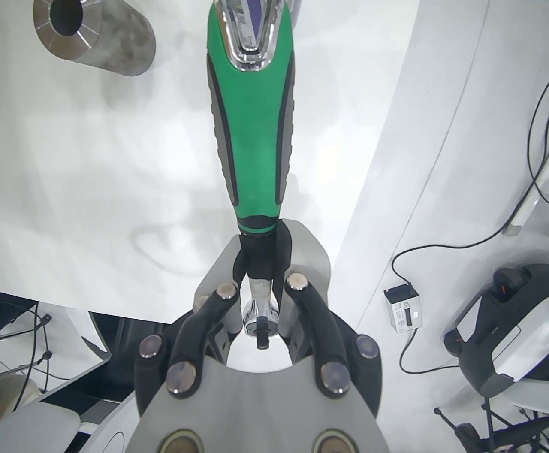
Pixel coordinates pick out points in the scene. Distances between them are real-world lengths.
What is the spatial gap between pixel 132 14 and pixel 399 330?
1.32 meters

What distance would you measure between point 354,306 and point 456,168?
0.74 meters

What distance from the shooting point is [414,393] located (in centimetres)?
132.4

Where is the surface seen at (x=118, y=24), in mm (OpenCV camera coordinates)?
(-70, -99, 89)

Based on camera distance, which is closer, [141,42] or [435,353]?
[141,42]

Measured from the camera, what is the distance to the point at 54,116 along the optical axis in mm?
147

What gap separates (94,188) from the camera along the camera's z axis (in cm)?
17.3

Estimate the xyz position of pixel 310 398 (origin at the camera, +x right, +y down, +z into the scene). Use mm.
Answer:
(12, 43, 52)

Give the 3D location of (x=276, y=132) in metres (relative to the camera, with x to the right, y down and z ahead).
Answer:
(0.004, -0.033, 0.069)

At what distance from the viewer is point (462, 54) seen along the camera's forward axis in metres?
0.55

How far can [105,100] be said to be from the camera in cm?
14.1

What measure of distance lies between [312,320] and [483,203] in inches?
44.42

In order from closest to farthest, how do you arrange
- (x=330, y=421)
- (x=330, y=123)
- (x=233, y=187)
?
(x=330, y=421) < (x=233, y=187) < (x=330, y=123)

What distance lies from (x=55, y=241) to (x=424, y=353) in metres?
1.66

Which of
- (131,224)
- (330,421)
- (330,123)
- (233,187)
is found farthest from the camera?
(131,224)

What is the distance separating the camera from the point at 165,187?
0.556 ft

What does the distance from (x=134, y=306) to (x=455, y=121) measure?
101.5 cm

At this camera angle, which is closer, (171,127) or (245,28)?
(245,28)

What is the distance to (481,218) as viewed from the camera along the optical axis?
2.603 feet

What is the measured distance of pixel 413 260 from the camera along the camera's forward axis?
896mm

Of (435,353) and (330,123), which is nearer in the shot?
(330,123)

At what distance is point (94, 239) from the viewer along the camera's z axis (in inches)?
7.69

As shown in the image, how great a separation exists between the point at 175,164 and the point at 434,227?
1.02 meters
